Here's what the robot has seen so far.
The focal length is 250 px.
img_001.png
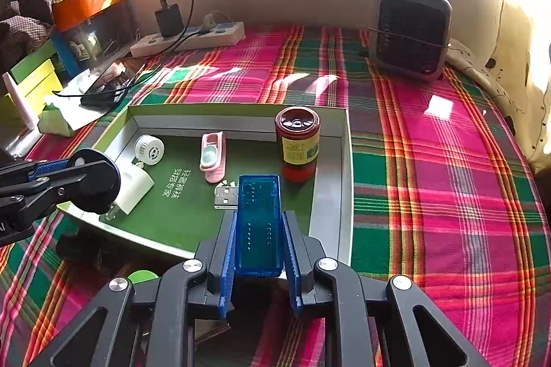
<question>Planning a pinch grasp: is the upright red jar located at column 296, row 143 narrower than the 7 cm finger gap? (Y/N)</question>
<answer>Y.</answer>
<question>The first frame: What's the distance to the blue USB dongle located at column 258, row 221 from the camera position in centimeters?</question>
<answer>12.0</answer>
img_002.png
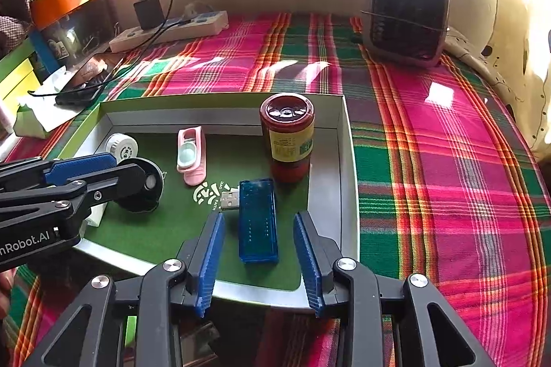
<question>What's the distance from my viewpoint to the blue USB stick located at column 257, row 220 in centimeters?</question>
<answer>14.0</answer>
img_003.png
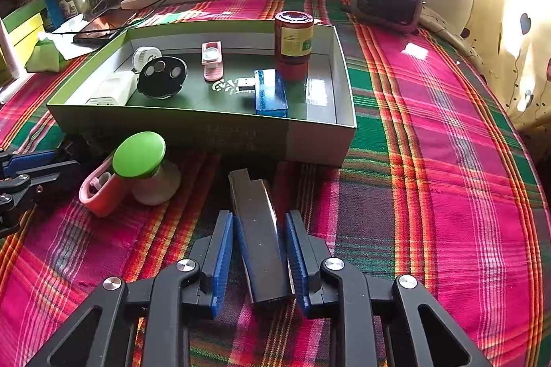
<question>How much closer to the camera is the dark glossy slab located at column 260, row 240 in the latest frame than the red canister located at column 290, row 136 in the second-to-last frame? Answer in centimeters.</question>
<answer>2.3</answer>
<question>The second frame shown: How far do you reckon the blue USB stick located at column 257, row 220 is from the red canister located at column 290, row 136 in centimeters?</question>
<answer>5.2</answer>
